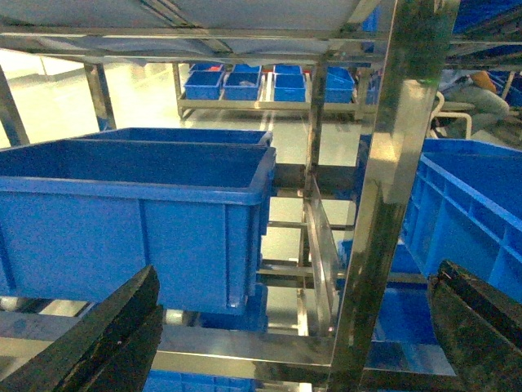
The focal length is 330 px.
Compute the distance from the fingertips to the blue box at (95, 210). 364 mm
